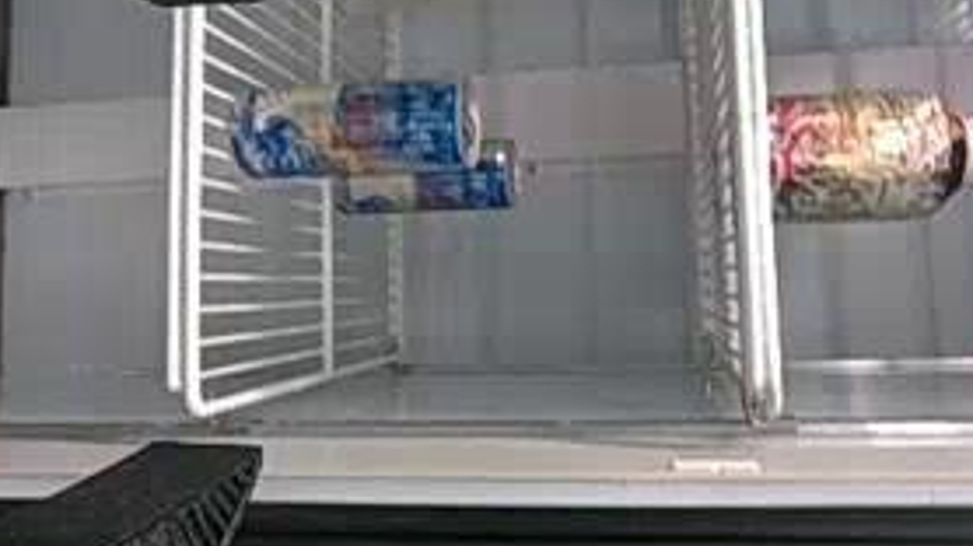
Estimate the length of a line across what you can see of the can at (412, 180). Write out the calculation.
Real span: about 13.0 cm
Endpoints: (343, 185), (521, 173)
Apparent span = sqrt((521 - 343)^2 + (185 - 173)^2) = 178 px
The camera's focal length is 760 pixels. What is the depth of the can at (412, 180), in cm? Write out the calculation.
Depth = focal length * real span / apparent span = 760 * 13.0 / 178 = 55.5 cm
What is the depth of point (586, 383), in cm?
56.7
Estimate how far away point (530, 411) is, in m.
0.430
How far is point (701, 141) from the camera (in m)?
0.648
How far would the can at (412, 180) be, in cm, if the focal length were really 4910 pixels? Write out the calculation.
Depth = focal length * real span / apparent span = 4910 * 13.0 / 178 = 358.6 cm
